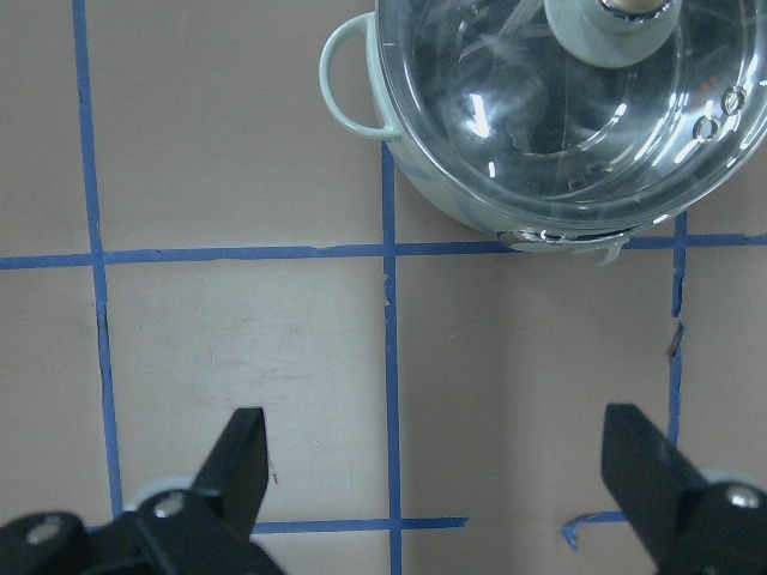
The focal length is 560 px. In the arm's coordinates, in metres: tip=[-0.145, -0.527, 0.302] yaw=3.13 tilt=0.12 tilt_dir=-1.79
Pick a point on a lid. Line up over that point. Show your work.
Lid: at (563, 134)
Where the gripper would land: (407, 303)
Error right in the image ≈ 0.104 m
Error up in the image ≈ 0.118 m
Image right, in the arm's axes = (cos(yaw), sin(yaw)) = (cos(3.13), sin(3.13)) = (-1.000, 0.012)
Image up, in the arm's axes = (-sin(yaw), cos(yaw)) = (-0.012, -1.000)
Move = error right × image right + error up × image up = 0.104 × (-1.000, 0.012) + 0.118 × (-0.012, -1.000) = (-0.105, -0.117) m
Goal = tip + move = (-0.145, -0.527) + (-0.105, -0.117) = (-0.250, -0.644) m
Length of the move = √((-0.105)² + (-0.117)²) = 0.157 m
Lined up already (within 0.02 m)? 0.157 ≥ 0.02, so no
